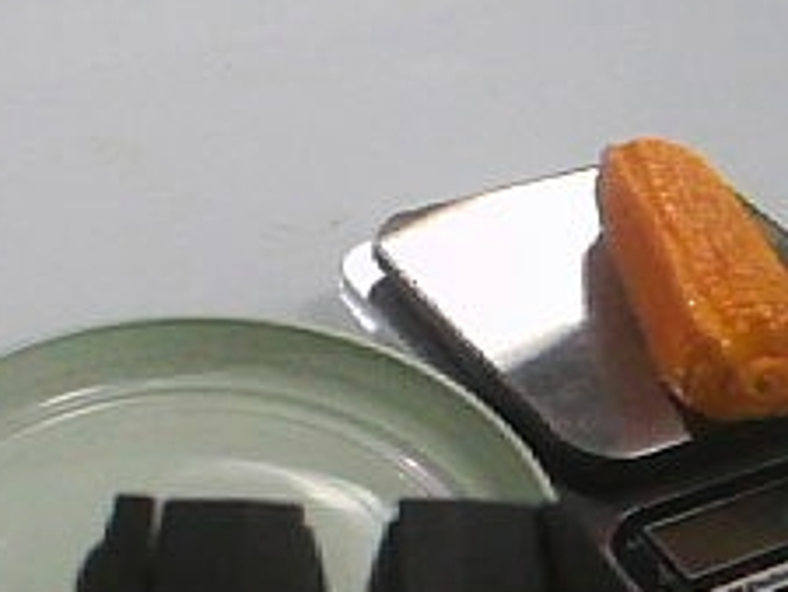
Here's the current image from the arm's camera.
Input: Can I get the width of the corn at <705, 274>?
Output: 47 millimetres or so.
